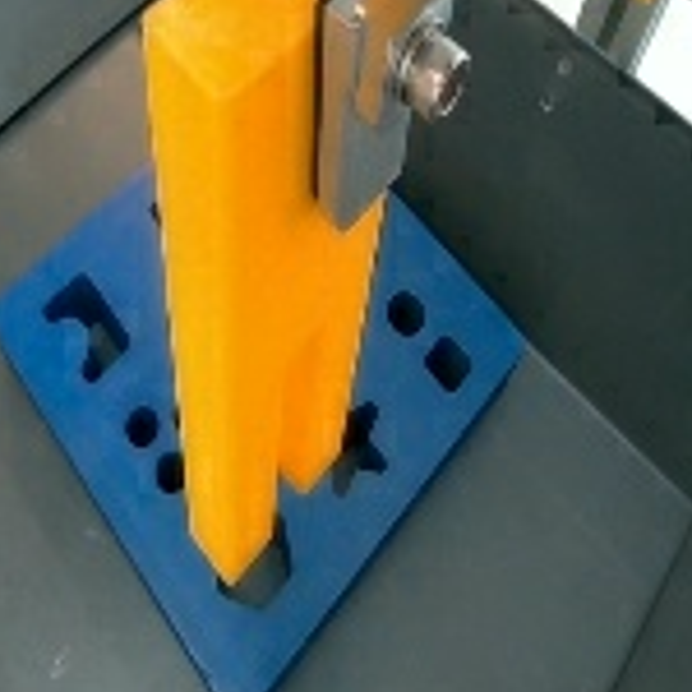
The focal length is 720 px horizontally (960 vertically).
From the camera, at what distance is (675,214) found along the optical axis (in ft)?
1.32

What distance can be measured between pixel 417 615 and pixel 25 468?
0.797 feet

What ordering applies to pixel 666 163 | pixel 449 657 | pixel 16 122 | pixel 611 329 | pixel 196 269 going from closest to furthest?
1. pixel 196 269
2. pixel 666 163
3. pixel 449 657
4. pixel 611 329
5. pixel 16 122

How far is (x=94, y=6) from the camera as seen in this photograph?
1.754ft

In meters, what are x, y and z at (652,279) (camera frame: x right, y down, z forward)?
(0.174, -0.029, 0.427)

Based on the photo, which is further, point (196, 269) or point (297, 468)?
point (297, 468)

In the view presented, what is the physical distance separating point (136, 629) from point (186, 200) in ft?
1.04

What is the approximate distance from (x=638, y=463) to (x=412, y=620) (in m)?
0.17

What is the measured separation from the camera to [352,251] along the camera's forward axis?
0.580 ft

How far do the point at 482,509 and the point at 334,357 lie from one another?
273 millimetres

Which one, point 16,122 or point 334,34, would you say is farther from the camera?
point 16,122

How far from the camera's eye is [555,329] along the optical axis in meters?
0.48

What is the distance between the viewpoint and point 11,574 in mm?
406

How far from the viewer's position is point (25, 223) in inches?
19.05

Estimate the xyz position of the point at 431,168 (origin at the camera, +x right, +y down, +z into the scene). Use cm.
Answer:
(5.7, -9.1, 48.9)

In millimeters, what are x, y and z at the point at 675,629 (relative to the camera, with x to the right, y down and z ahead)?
(181, 117, 426)

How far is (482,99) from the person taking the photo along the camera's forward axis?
446 mm

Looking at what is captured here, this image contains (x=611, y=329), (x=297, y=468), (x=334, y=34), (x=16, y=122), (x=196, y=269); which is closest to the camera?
(x=334, y=34)

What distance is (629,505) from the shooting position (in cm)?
46.6

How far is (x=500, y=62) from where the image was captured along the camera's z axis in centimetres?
42.9

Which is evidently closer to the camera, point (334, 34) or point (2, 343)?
point (334, 34)

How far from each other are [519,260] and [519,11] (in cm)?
12.2

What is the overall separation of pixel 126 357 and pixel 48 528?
9.2cm
